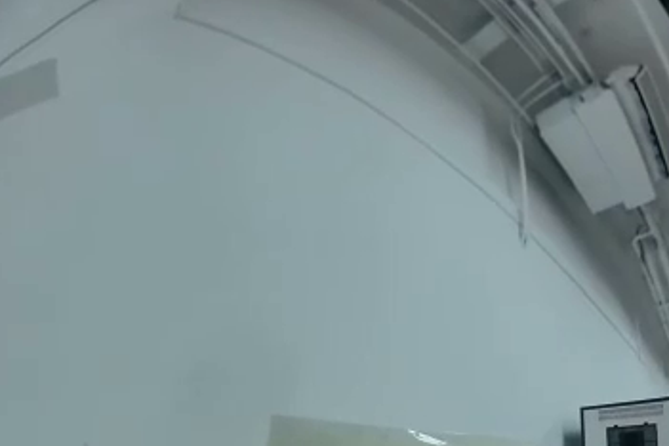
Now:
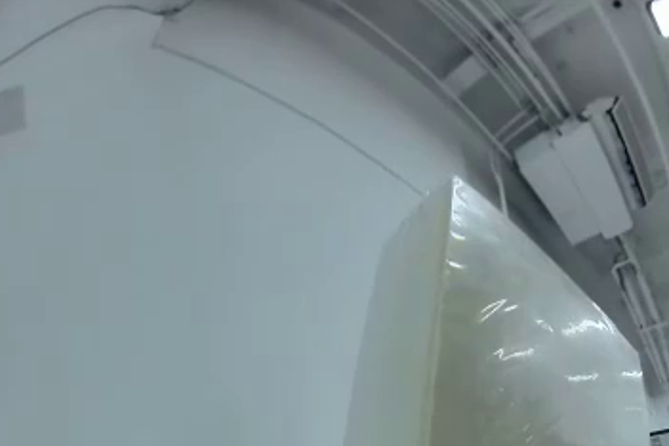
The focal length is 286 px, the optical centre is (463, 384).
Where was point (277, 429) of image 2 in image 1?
[293, 360]
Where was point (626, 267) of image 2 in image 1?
[647, 240]
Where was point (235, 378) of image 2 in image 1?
[257, 312]
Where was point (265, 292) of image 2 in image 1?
[287, 238]
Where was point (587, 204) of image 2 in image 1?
[610, 173]
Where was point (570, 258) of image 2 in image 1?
[591, 226]
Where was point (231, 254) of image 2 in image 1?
[256, 204]
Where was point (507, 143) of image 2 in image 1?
[529, 108]
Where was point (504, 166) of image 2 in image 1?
[524, 130]
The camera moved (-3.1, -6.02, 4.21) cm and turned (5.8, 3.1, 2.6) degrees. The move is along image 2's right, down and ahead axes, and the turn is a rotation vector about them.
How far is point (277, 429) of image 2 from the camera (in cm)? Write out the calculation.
Same point in image 1: (293, 360)
Lens distortion: too large to triangulate
Estimated depth ≈ 44.8 cm
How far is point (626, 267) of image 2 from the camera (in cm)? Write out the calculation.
Same point in image 1: (647, 240)
Lens distortion: too large to triangulate
Estimated depth ≈ 250.5 cm
